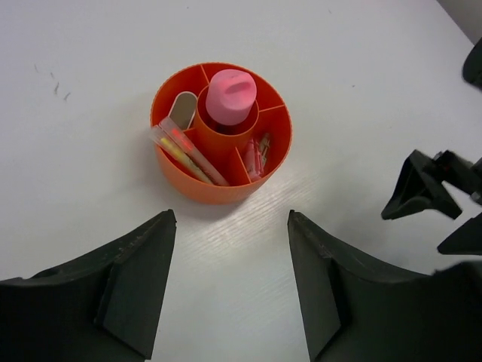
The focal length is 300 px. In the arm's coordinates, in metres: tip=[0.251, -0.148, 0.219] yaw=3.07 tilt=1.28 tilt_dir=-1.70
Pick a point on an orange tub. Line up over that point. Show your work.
Orange tub: at (223, 150)
Where the gripper would land: (200, 268)
Error right in the image ~ 0.011 m
Error up in the image ~ 0.107 m
Image right, in the arm's axes = (cos(yaw), sin(yaw)) = (cos(3.07), sin(3.07)) = (-0.997, 0.072)
Image up, in the arm's axes = (-sin(yaw), cos(yaw)) = (-0.072, -0.997)
Move = error right * image right + error up * image up = 0.011 * (-0.997, 0.072) + 0.107 * (-0.072, -0.997) = (-0.019, -0.106) m
Goal = tip + move = (0.251, -0.148) + (-0.019, -0.106) = (0.232, -0.254) m
Length of the move = sqrt((-0.019)**2 + (-0.106)**2) = 0.108 m
Lined up before moving (within 0.02 m)? 0.108 >= 0.02, so no
